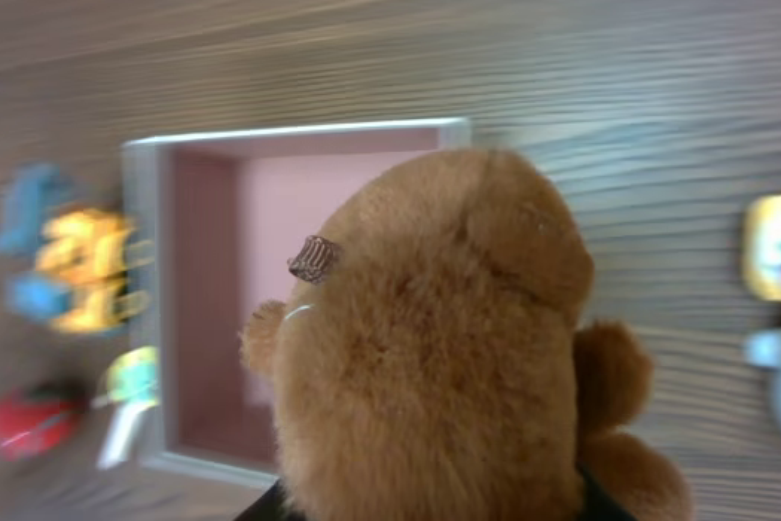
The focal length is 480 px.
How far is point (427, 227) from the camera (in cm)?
8.2
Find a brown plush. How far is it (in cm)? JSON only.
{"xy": [451, 395], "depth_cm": 6.6}
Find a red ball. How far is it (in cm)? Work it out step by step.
Position in the image: (31, 419)
Endpoints: (26, 390), (42, 452)
Span in the image = √((42 - 26)² + (452 - 390)²) = 64 px
Real span ≈ 5.3 cm
Depth = focal length × real span / span in the image = 480 × 5.3 / 64 = 39.8 cm
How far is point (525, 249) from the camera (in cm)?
7.8
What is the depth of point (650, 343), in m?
0.287
